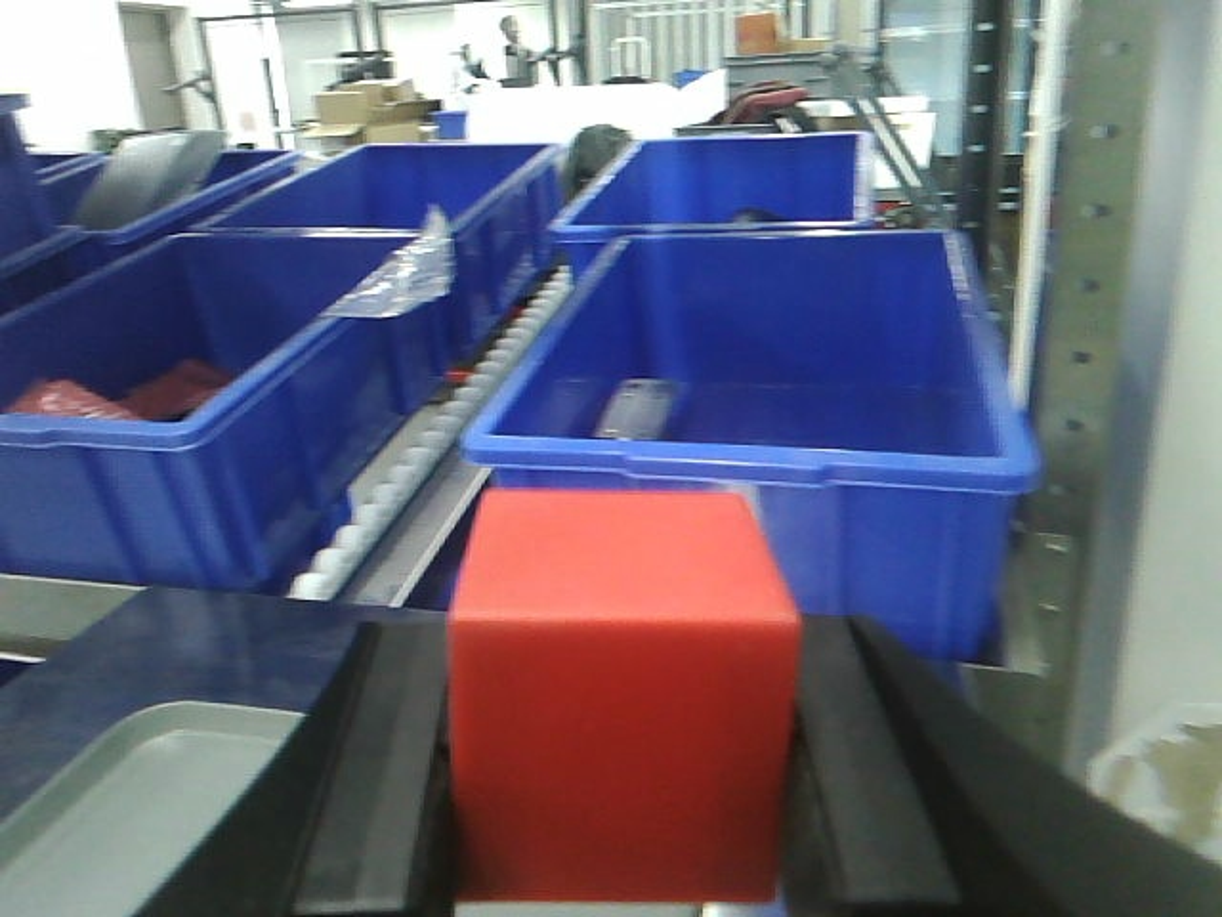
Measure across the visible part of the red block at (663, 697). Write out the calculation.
Physical span ≈ 3.2 cm
Edge pixels: (451, 693), (791, 700)
Apparent span = √((791 - 451)² + (700 - 693)²) = 340 px
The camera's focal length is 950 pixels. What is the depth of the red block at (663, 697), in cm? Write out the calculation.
Distance = focal length · physical span / apparent span = 950 · 3.2 / 340 = 8.9 cm
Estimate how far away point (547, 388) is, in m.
0.745
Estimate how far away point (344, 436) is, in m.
0.896
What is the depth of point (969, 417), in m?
0.694
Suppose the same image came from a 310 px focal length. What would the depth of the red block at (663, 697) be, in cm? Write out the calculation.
Distance = focal length · physical span / apparent span = 310 · 3.2 / 340 = 2.9 cm
